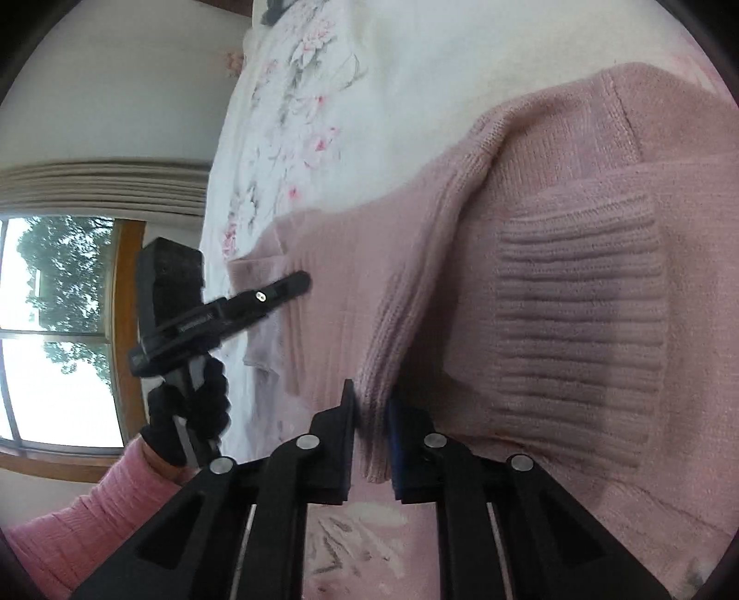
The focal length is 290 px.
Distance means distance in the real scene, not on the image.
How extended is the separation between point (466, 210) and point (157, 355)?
0.720 feet

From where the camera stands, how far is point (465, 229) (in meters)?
0.12

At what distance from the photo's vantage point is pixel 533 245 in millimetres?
96

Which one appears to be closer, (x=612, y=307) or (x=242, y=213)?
(x=612, y=307)

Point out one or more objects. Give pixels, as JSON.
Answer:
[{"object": "curtained window", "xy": [60, 333]}]

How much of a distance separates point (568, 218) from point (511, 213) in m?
0.03

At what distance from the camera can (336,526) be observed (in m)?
0.21

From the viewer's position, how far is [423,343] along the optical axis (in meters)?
0.14

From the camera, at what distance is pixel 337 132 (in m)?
0.23

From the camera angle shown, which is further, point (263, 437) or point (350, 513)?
point (263, 437)

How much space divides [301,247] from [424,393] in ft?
0.57

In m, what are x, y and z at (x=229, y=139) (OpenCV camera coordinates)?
(-0.394, -0.485, 0.607)

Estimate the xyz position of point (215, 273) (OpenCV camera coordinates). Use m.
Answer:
(-0.352, -0.092, 0.570)

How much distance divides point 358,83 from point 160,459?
1.414ft

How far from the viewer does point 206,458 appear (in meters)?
0.21

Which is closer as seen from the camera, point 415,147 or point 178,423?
point 415,147

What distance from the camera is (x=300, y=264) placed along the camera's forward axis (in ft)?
0.80

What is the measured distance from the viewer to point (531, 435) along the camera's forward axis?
0.09 m
